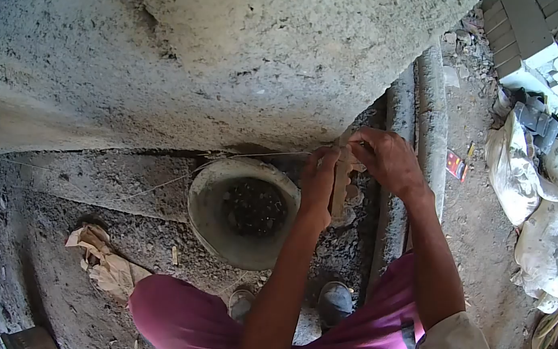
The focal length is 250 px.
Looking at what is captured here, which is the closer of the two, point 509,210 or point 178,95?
point 178,95

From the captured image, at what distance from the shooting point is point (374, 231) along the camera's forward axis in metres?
0.668

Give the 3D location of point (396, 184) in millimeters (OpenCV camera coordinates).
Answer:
(161, 12, 312)

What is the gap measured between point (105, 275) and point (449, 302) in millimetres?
1022

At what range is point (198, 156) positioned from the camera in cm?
69.0

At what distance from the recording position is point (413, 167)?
12.20 inches

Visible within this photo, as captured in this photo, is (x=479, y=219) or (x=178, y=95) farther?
(x=479, y=219)

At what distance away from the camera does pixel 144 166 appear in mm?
680

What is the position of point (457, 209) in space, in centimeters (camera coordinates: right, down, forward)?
(63.9, 11.2, 71.4)

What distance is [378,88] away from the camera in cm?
21.6

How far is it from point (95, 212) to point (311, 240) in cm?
83.7

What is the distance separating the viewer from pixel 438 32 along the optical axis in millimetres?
113

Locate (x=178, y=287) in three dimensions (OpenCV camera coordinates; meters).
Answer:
(-0.152, 0.159, 0.313)

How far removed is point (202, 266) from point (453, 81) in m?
1.155

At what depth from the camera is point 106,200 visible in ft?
2.256

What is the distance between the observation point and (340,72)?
0.200 meters

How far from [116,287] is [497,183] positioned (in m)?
1.488

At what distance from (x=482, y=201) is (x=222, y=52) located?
3.337 ft

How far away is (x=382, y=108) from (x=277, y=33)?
659 mm

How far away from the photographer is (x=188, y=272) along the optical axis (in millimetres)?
689
